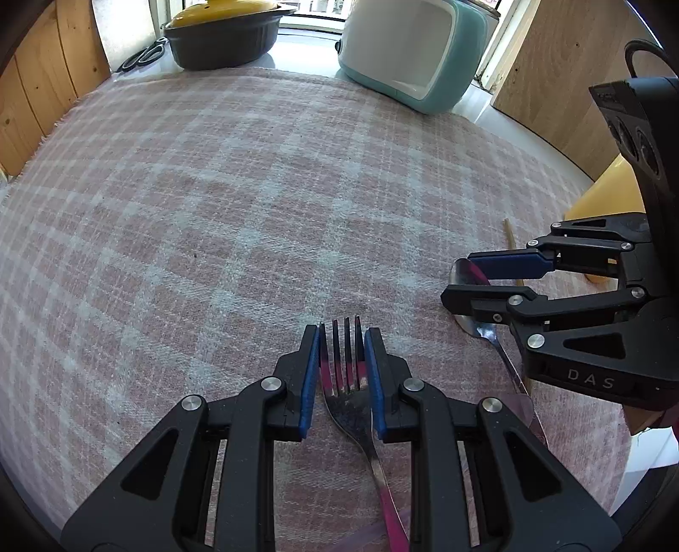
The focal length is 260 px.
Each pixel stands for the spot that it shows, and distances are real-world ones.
Checking: how far is the point at 348,480 from the point at 197,109? Tell me briefly.
30.9 centimetres
If you measured straight from the point at 435,66 to the point at 296,227 with a ruler, what would you get? Tell me briefly.
It's about 20.2 centimetres.
What distance separates the point at 124,193 from the point at 535,126? Tell me briefly.
About 56.2 centimetres apart.
How far away does the point at 296,227 sit from the point where this was shot? Tell me briefly.
That's 15.3 centimetres.
How far back is the point at 500,271 relative to the point at 348,480, as seen by the camera? Tell me briefly.
It's 4.1 centimetres deeper.
the depth at the point at 197,109? Tell me briefly.
Roughly 19.0 centimetres from the viewpoint.
